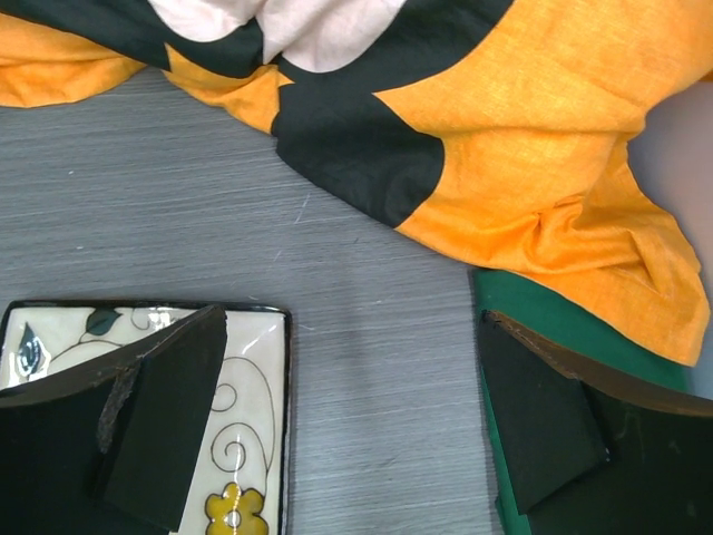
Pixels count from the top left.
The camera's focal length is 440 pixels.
What distance separates the spot at pixel (72,98) from the spot at pixel (474,445) (millimetres)?
=> Looks like 430 mm.
If I'm looking through this camera, how far away is the spot at pixel (619,314) (millimetres)?
=> 317 mm from the camera.
Is the spot at pixel (130,103) further back in the scene than the spot at pixel (636,330)? Return a boolean.
=> True
